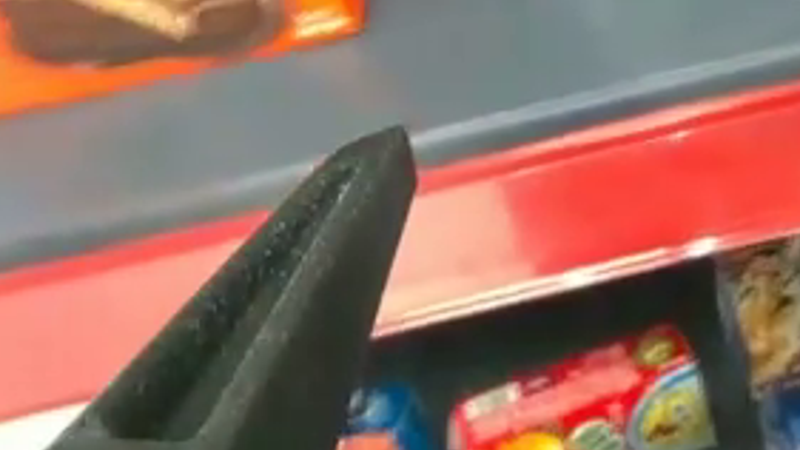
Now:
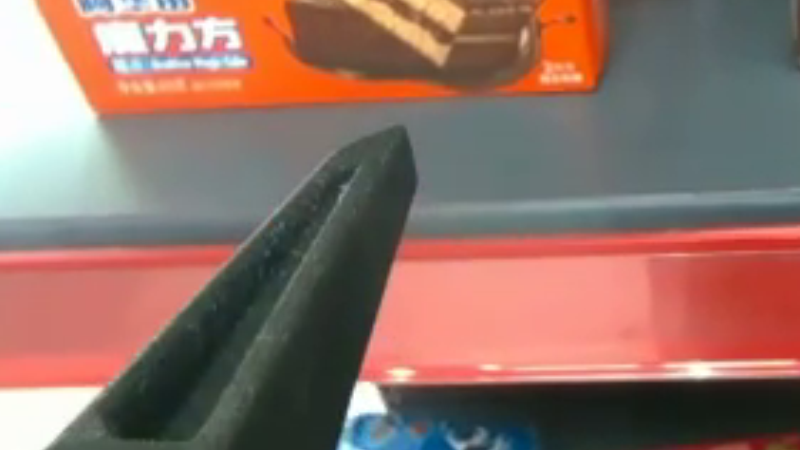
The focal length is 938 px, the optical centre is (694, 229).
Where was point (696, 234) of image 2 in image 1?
[487, 160]
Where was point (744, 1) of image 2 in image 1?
out of view
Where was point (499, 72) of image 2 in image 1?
[251, 34]
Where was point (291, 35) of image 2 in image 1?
[2, 36]
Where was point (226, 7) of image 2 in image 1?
out of view
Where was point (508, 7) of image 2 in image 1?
out of view
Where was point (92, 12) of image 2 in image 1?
out of view
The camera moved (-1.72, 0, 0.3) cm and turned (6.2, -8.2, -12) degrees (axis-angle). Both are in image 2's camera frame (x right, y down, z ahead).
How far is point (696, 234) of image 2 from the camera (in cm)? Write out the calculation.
Same point in image 1: (487, 160)
Lens distortion: small
Without the rotation = (487, 160) rotated by (-6.2, 8.2, 12) degrees = (632, 235)
Parallax in x = 632 - 696 = -64 px
Pixels from centre = 632 - 694 = -62 px
Depth = (focal length * move right - pixels from centre * move ahead) / parallax = (938 * (-1.72) - (-62) * 0.3) / (-64) = (-1613.36 - (-18.6)) / (-64) = -1594.76 / (-64) = 24.9 cm
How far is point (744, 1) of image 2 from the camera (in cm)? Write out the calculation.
Same point in image 1: out of view, so can't triangulate
Depth ≈ 34.3 cm
